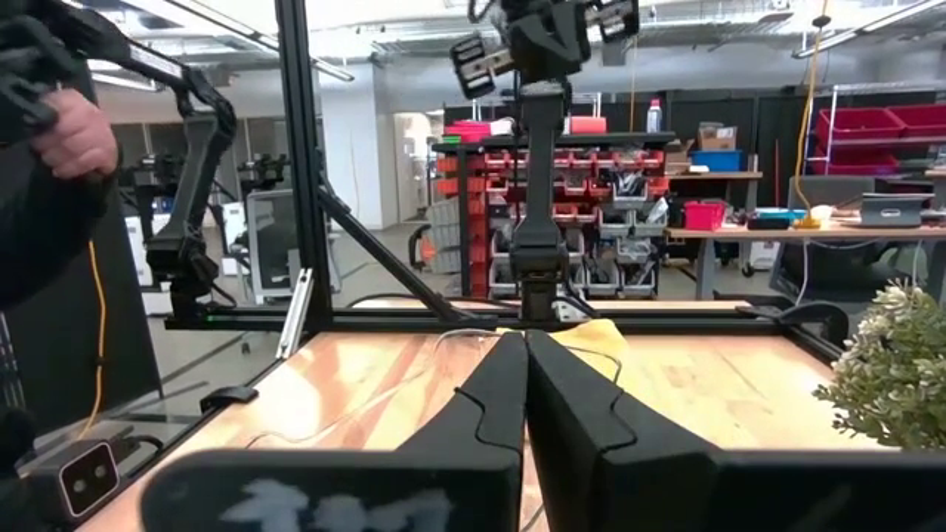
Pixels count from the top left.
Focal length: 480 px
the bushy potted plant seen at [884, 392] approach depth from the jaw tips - 0.131 metres
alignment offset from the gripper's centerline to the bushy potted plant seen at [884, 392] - right by 0.221 metres, then down by 0.104 metres
